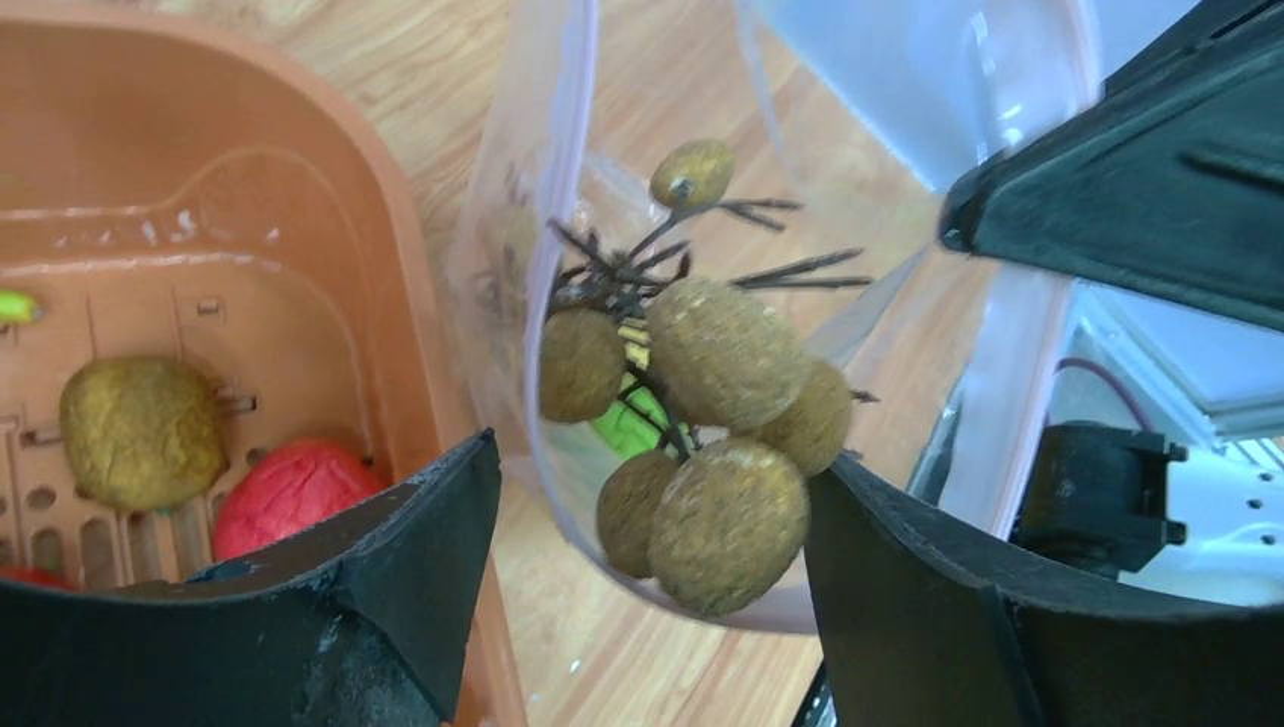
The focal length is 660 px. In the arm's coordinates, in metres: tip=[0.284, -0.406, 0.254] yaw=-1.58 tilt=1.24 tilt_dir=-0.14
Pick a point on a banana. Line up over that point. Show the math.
Banana: at (20, 309)
Where the gripper would land: (647, 446)
Offset right in the picture ≈ -0.206 m
Offset up in the picture ≈ 0.077 m
Picture right, in the arm's axes = (cos(yaw), sin(yaw)) = (cos(-1.58), sin(-1.58)) = (-0.009, -1.000)
Picture up, in the arm's axes = (-sin(yaw), cos(yaw)) = (1.000, -0.009)
Move = offset right × picture right + offset up × picture up = -0.206 × (-0.009, -1.000) + 0.077 × (1.000, -0.009) = (0.079, 0.205) m
New position = tip + move = (0.284, -0.406) + (0.079, 0.205) = (0.363, -0.201) m
Length of the move = √(0.079² + 0.205²) = 0.220 m
Lined up to begin with (within 0.02 m)? 0.220 ≥ 0.02, so no
